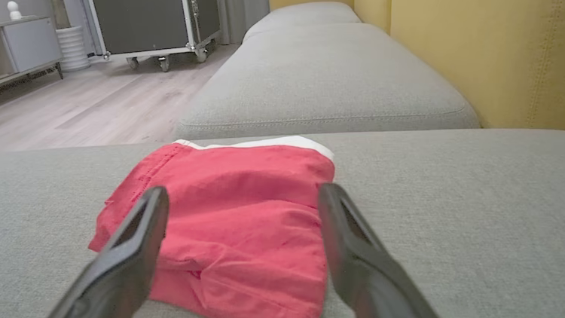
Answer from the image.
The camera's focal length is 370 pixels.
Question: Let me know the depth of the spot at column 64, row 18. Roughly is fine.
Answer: 3.07 m.

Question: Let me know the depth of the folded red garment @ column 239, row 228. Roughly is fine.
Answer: 0.25 m.

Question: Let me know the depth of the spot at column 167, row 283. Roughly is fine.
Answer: 0.23 m.

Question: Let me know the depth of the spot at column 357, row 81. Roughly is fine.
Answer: 0.75 m.

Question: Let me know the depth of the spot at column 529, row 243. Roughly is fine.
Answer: 0.27 m.

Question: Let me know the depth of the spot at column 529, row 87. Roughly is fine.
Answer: 0.60 m.

